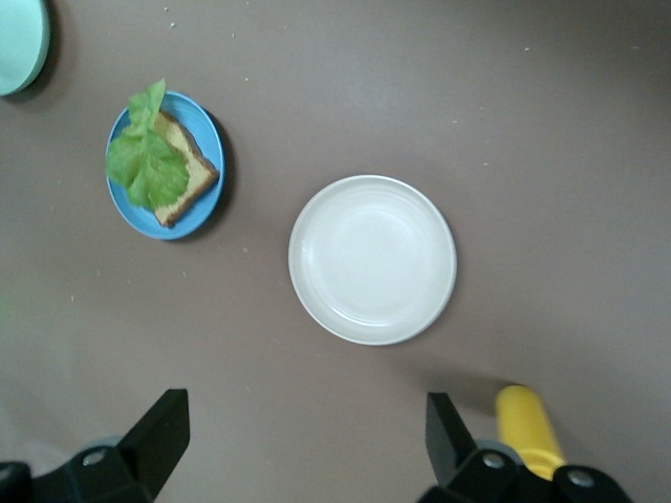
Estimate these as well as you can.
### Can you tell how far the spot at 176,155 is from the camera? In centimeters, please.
54.1cm.

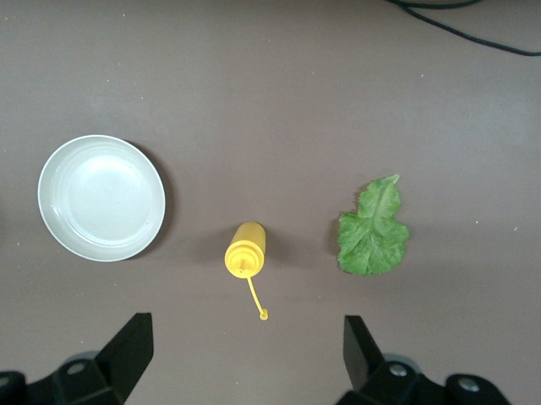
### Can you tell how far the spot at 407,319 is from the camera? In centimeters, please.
55.1cm.

